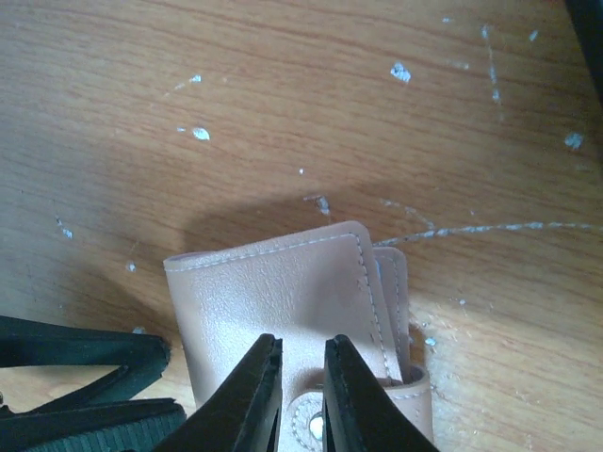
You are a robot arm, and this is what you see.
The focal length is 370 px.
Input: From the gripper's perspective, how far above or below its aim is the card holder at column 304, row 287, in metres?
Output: Up by 0.008 m
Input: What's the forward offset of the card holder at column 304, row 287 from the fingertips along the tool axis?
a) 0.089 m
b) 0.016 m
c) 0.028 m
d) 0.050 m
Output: b
